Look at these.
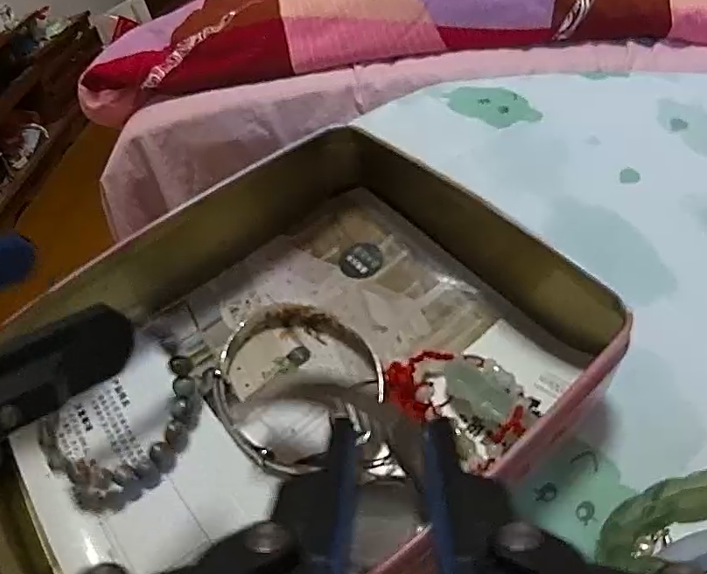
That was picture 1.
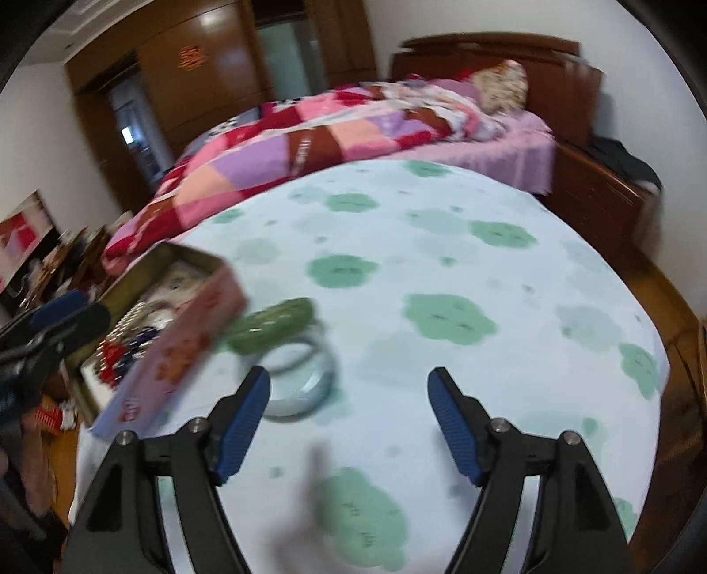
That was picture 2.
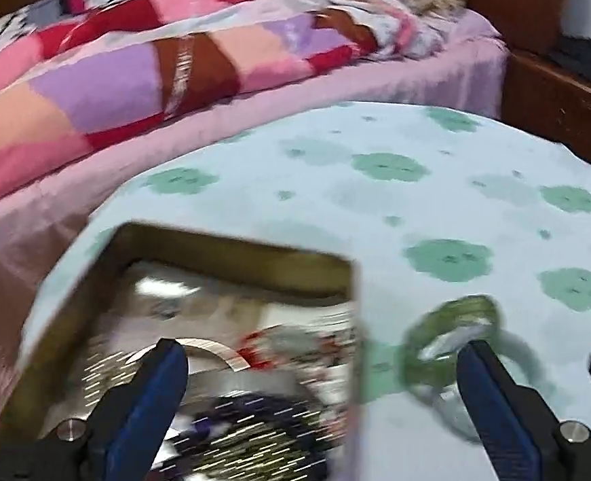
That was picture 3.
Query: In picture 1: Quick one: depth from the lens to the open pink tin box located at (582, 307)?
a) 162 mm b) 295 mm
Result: a) 162 mm
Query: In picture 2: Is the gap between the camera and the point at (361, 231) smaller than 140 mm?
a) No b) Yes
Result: a) No
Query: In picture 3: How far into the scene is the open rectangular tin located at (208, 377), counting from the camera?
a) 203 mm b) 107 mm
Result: a) 203 mm
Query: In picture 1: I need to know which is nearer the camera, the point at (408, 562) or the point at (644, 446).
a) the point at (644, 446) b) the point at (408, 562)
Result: b) the point at (408, 562)
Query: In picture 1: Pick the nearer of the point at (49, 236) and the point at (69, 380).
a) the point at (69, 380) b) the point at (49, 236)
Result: a) the point at (69, 380)
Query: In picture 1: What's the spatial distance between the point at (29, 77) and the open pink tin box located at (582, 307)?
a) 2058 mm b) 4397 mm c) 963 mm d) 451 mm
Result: a) 2058 mm
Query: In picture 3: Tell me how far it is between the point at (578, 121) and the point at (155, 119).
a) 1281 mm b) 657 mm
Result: a) 1281 mm
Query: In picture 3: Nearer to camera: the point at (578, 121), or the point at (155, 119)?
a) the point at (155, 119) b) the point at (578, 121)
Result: a) the point at (155, 119)
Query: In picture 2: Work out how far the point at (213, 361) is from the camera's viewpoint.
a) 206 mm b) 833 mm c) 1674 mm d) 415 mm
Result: a) 206 mm
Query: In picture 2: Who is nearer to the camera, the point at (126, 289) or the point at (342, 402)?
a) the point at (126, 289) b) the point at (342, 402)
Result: b) the point at (342, 402)
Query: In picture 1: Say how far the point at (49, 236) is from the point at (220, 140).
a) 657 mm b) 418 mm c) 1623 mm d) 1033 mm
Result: d) 1033 mm
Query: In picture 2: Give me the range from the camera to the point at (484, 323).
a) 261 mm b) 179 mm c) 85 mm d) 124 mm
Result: b) 179 mm
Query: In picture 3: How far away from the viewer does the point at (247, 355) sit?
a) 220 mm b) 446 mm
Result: a) 220 mm
